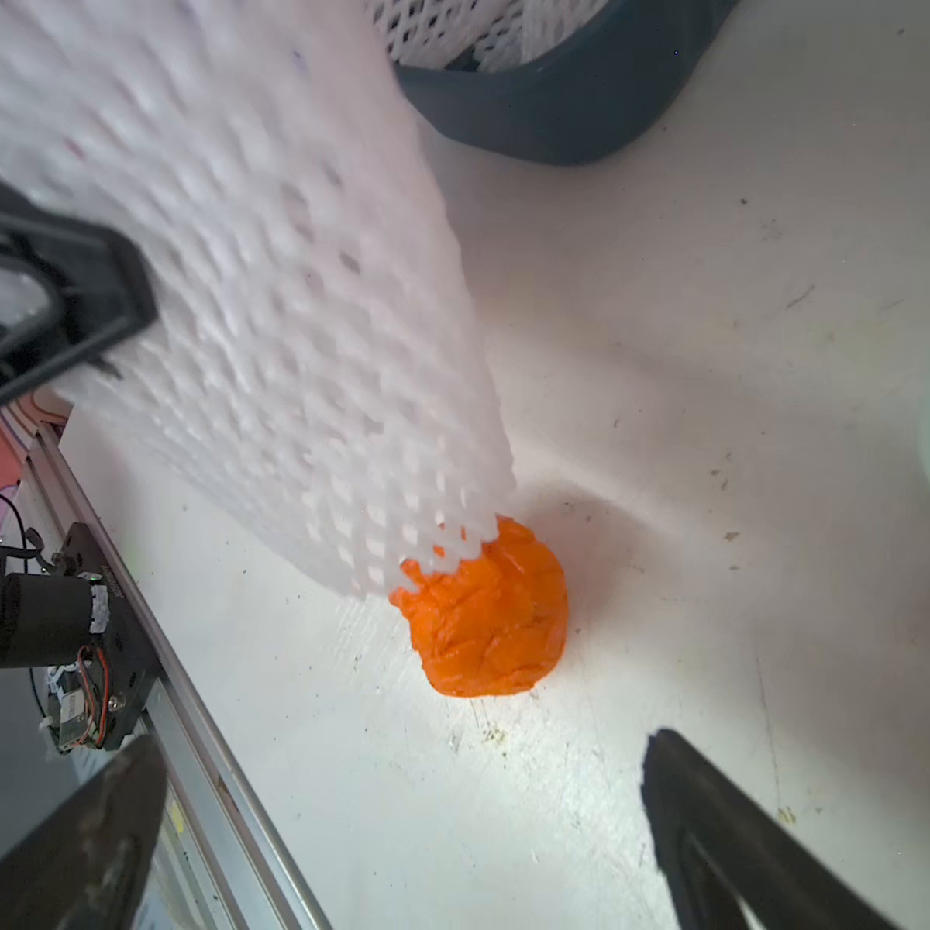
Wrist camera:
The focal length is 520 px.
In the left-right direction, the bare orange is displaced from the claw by 0.8 in right.
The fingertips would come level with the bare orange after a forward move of 2.3 in.
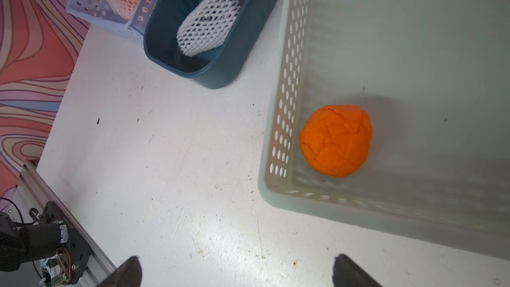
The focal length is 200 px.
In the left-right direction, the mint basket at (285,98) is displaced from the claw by 1.8 in right.
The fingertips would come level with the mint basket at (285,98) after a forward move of 5.7 in.
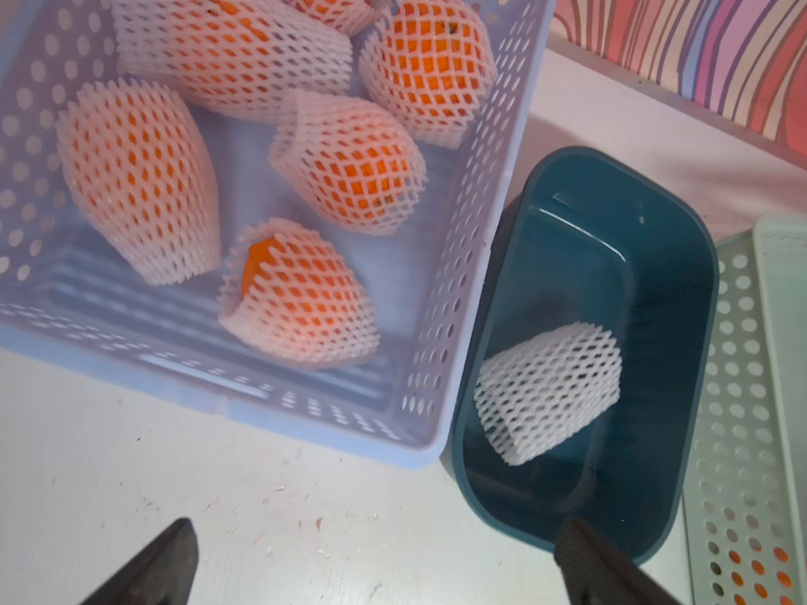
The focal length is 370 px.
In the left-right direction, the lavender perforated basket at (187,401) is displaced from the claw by 3.4 in left.
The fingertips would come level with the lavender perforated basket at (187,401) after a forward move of 2.9 in.
